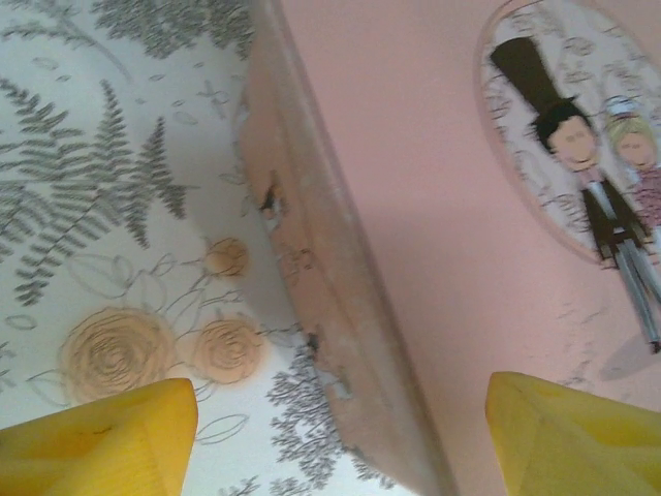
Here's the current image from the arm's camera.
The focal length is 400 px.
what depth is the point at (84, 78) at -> roughly 0.176 m
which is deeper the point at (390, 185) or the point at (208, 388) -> the point at (208, 388)
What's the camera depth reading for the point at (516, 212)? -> roughly 0.128 m
